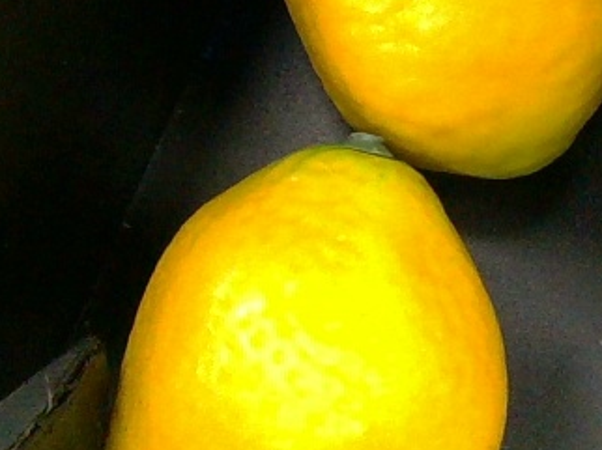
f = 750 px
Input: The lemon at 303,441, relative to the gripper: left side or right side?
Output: left
